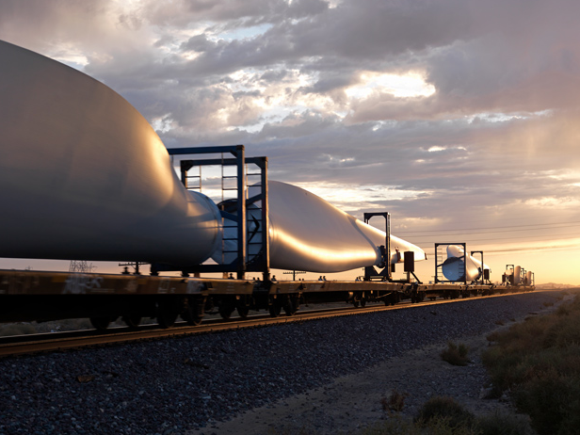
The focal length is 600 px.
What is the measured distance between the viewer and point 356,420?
10352mm

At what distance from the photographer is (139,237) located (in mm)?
13619

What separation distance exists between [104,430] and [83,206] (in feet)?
17.1

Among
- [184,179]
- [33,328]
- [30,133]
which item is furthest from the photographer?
[33,328]

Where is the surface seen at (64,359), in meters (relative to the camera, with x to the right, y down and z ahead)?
(-3.67, 2.31, 9.73)

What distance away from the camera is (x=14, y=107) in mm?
10520

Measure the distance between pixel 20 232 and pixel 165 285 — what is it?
3.38 meters

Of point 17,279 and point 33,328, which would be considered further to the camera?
point 33,328

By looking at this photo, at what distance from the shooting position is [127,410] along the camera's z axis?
868 cm

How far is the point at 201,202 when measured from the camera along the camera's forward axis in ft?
56.7

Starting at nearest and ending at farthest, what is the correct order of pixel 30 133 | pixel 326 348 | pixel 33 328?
1. pixel 30 133
2. pixel 326 348
3. pixel 33 328

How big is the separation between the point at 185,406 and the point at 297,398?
277 cm

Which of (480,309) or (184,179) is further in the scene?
(480,309)

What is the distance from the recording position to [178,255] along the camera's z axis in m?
16.1

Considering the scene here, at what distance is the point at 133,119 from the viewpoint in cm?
1341

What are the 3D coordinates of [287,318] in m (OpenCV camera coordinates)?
(-0.08, 3.46, 20.40)

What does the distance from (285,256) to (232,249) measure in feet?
15.1

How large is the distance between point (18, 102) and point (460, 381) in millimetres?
11672

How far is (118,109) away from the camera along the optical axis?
42.4ft

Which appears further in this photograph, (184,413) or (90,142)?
(90,142)

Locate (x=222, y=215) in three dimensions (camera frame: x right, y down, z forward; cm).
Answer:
(-208, -7, 1840)

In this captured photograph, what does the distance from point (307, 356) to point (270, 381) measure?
282 centimetres

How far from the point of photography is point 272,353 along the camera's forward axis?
14.0 metres
